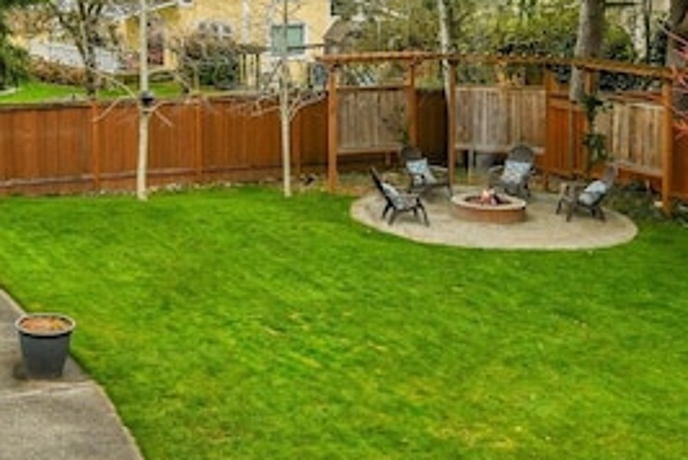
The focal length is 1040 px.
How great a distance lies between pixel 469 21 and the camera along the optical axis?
90.5 ft

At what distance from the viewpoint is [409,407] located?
9.16m

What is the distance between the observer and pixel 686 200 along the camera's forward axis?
1757 centimetres

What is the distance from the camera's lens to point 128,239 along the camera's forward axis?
1476 centimetres

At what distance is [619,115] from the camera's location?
17805 mm

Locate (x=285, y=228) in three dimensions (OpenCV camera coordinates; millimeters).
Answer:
(-893, -24, 15720)

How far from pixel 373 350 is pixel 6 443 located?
399 cm

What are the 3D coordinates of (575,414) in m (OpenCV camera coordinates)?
(1.88, 1.52, 9.21)

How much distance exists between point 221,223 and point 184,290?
12.0 feet

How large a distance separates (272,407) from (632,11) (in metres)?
21.4

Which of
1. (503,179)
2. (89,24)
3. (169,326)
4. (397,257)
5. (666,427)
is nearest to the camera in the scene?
(666,427)

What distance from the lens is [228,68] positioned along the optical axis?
33.5m

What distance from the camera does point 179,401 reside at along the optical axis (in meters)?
8.90

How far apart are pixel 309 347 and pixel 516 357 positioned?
78.5 inches

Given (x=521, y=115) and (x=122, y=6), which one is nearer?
(x=521, y=115)

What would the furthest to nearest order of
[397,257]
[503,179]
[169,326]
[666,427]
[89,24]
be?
[89,24], [503,179], [397,257], [169,326], [666,427]

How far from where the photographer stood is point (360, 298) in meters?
12.3

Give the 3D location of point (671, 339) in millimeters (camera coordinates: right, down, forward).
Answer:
(3280, 1091, 11417)

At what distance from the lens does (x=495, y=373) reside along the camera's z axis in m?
10.1

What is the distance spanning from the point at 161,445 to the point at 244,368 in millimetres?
1920

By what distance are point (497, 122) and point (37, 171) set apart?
8508 millimetres

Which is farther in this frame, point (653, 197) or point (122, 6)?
point (122, 6)
